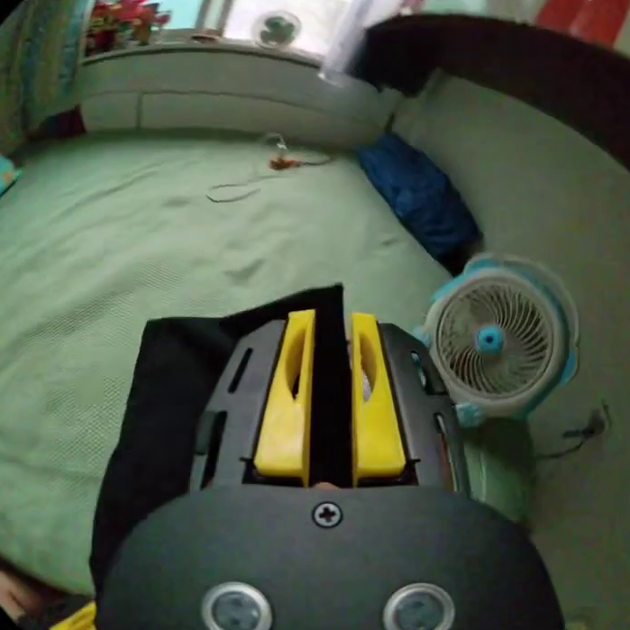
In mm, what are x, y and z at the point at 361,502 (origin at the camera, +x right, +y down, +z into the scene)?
(9, 40, 44)

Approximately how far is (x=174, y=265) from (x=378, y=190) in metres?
0.89

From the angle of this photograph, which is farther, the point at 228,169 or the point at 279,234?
the point at 228,169

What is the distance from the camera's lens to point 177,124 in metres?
1.05

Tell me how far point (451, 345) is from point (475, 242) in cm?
61.1

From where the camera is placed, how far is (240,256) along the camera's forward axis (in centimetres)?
59.6

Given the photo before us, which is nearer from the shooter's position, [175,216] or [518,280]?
[518,280]

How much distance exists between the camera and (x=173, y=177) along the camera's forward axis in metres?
0.76

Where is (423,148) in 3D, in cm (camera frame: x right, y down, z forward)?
(52.0, -84.0, 103.4)

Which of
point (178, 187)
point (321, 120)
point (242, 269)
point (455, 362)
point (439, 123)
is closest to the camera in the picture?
point (455, 362)

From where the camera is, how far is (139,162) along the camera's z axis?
2.600 ft

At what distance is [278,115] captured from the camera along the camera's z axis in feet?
3.69

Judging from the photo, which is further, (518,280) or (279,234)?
(279,234)

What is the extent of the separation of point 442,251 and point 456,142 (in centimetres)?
56.6

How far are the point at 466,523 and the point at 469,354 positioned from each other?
47.3cm

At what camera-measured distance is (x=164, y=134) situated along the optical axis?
0.99 m

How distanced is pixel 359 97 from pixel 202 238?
4.133ft

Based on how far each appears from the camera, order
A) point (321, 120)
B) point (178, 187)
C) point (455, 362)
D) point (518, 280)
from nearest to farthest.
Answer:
point (518, 280) < point (455, 362) < point (178, 187) < point (321, 120)

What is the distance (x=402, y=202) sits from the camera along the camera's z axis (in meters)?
0.89

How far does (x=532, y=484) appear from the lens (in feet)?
1.32

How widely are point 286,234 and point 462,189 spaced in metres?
0.77

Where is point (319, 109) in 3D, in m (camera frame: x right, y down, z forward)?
(-0.001, -1.131, 1.136)

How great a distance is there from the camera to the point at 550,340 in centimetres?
29.7
